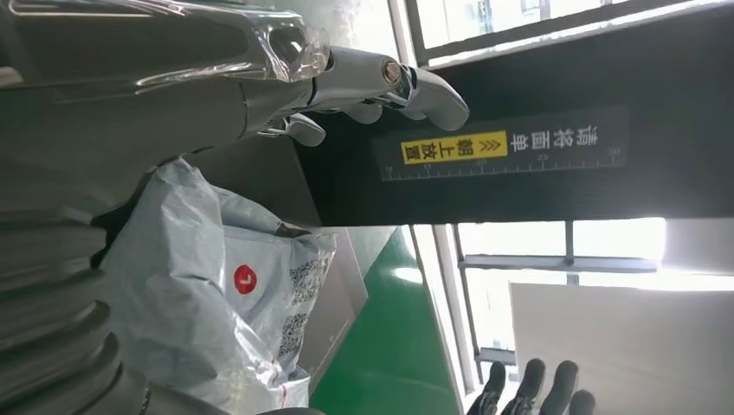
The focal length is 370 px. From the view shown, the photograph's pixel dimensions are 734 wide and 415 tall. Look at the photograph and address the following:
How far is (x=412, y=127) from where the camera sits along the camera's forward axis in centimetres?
30.2
